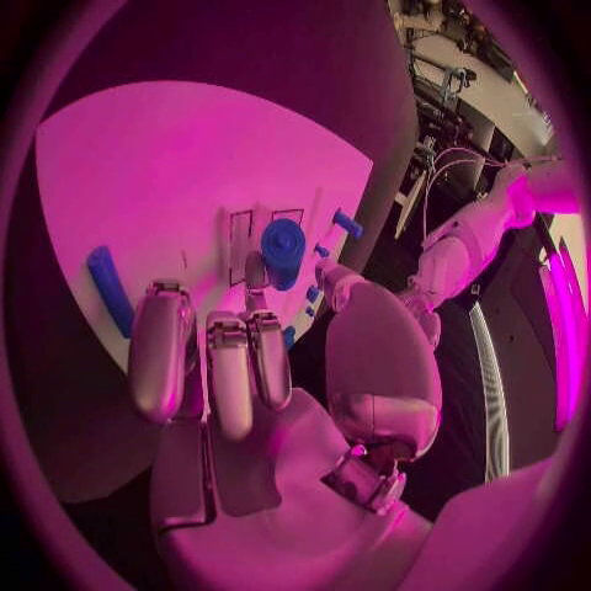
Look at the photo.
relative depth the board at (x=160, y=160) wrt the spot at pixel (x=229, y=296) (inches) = -3.9
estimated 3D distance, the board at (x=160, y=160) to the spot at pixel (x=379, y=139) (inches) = 13.0
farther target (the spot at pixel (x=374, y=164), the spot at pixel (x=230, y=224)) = spot at pixel (x=374, y=164)
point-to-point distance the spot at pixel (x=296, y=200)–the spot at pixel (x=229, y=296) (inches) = 4.2
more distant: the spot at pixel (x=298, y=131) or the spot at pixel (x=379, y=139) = spot at pixel (x=379, y=139)
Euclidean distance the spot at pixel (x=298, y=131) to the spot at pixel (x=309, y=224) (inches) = 3.8
